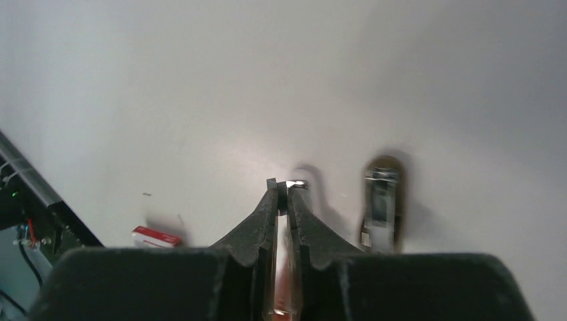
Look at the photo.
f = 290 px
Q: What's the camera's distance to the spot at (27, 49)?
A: Estimated at 36.6 centimeters.
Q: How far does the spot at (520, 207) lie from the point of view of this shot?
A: The spot at (520, 207) sits about 16.1 centimeters away.
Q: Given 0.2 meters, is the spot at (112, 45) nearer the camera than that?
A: no
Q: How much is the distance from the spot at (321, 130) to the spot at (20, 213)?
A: approx 53.2 centimeters
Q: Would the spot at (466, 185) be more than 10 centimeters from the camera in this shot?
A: yes
